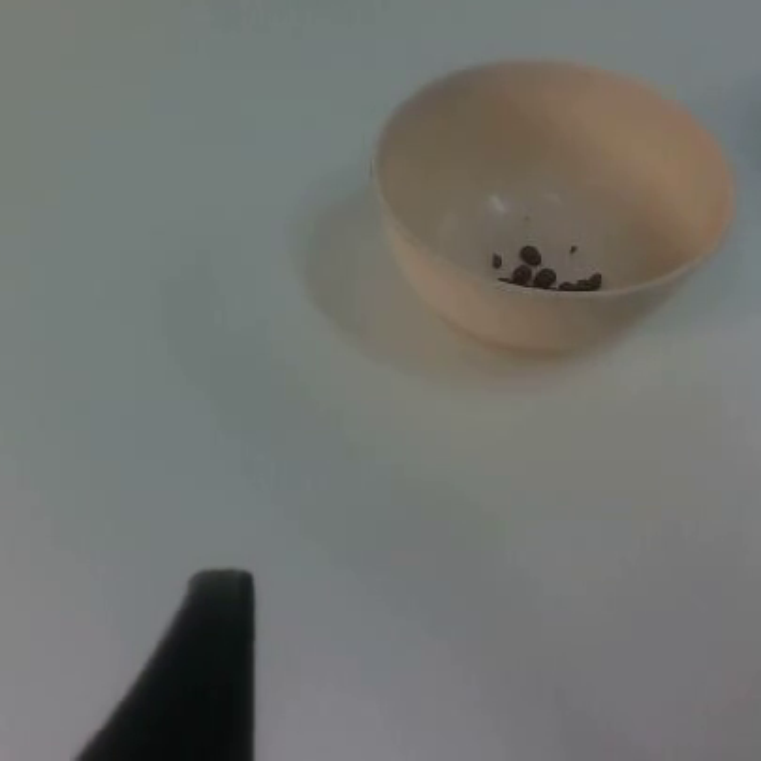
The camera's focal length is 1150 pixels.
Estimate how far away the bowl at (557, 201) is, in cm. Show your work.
Physical span ≈ 14.1 cm
Edges: (417, 290), (660, 96)
Span in pixels = √((660 − 417)² + (290 − 96)²) = 311 px
Distance from the camera = focal length × physical span / span in pixels = 1150 × 14.1 / 311 = 52.1 cm
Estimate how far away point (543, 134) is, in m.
0.54
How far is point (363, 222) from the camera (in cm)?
55.8
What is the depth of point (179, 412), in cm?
48.3
